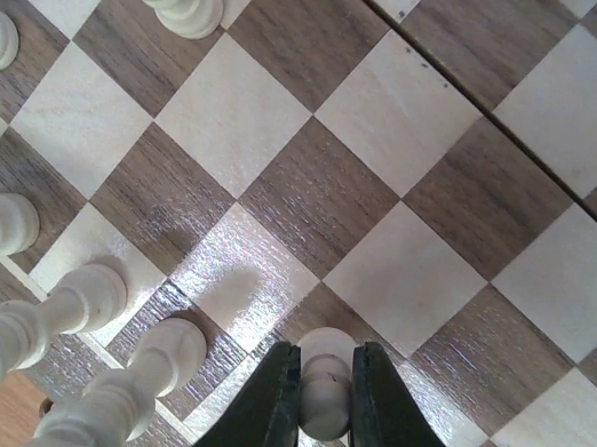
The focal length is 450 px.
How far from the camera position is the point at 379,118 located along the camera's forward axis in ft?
0.357

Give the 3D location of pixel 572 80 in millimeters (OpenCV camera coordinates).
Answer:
(64, -34, 100)

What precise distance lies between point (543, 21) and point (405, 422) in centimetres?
9.4

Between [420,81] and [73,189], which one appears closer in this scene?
[420,81]

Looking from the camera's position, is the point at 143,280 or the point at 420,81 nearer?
the point at 420,81

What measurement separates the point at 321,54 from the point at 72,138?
0.071 metres

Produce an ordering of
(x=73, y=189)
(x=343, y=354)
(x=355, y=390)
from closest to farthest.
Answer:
(x=355, y=390)
(x=343, y=354)
(x=73, y=189)

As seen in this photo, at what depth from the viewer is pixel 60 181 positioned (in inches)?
4.98

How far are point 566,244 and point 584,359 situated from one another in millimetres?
30

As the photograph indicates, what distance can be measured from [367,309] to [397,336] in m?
0.011

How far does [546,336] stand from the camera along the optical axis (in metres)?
0.110

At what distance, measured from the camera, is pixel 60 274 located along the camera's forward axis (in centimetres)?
13.1

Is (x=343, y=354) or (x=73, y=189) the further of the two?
(x=73, y=189)

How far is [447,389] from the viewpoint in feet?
0.383

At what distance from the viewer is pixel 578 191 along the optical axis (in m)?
0.103

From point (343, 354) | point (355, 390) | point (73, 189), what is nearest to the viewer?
point (355, 390)

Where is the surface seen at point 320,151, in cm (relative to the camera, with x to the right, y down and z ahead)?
(0.6, -1.8, 11.3)

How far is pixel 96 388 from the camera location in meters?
0.094

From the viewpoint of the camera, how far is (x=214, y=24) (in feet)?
0.362

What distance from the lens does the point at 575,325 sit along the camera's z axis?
0.108 metres

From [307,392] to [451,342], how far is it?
0.149 feet

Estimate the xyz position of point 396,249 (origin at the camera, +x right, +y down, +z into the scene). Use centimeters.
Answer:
(2.5, 0.7, 11.3)

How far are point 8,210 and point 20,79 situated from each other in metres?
0.036
